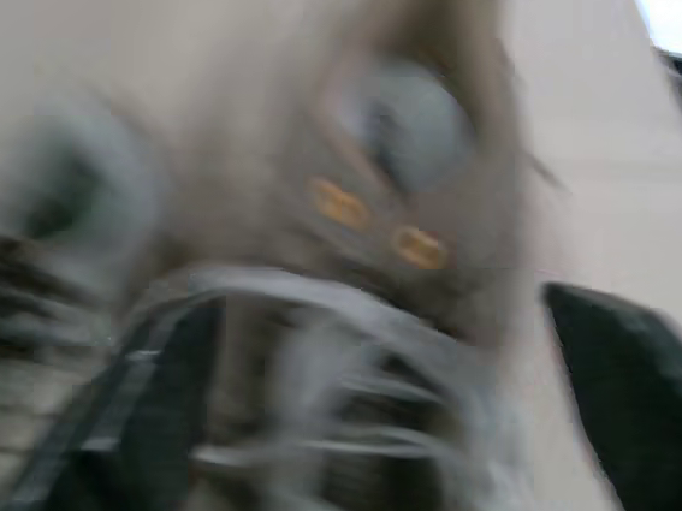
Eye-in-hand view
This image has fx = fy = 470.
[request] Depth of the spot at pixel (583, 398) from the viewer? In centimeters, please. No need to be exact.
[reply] roughly 8 cm
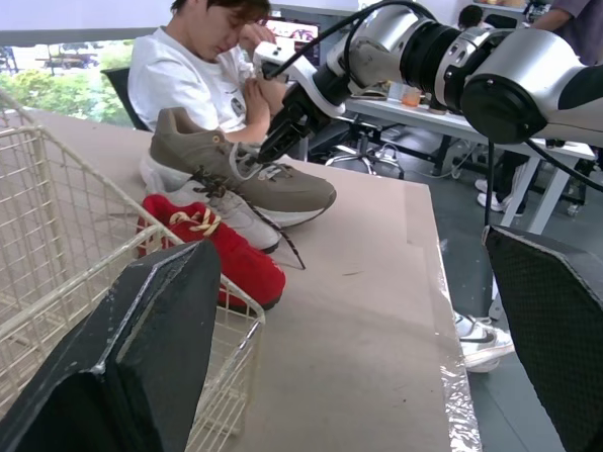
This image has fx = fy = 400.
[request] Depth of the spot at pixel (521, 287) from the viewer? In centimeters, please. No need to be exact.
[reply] roughly 8 cm
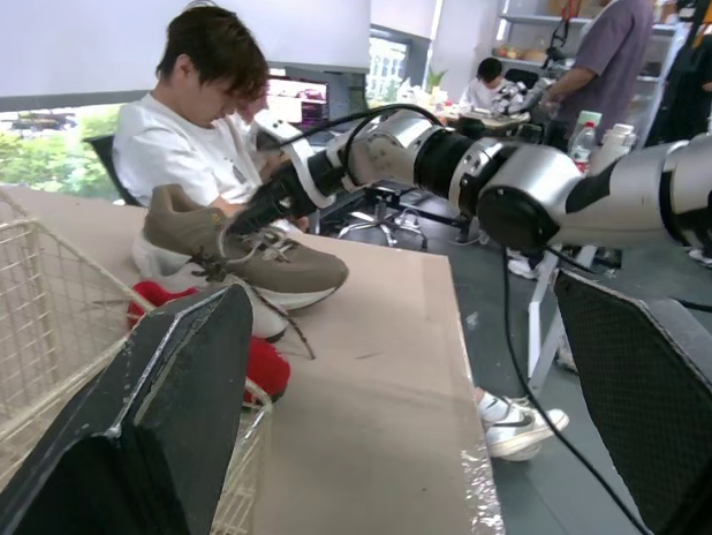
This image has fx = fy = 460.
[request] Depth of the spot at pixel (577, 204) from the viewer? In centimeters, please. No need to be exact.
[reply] roughly 31 cm
